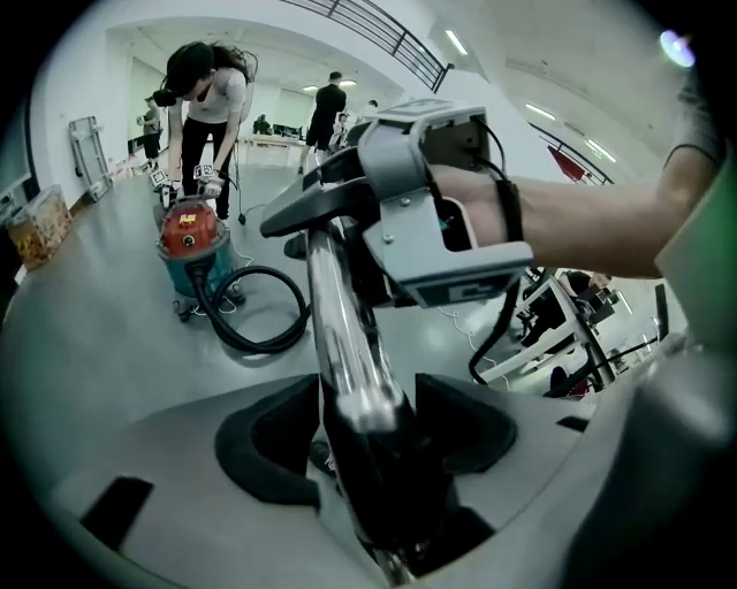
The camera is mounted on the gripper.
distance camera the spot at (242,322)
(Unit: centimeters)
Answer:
Looks like 73.8cm.
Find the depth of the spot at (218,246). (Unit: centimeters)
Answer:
57.7cm or so.
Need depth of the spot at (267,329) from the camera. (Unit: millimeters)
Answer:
The spot at (267,329) sits about 775mm away.
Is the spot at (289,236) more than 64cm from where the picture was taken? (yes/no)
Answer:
yes
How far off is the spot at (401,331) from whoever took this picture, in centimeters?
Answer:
Close to 109.4cm.
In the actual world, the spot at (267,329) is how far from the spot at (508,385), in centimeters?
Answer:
About 178.9cm apart.
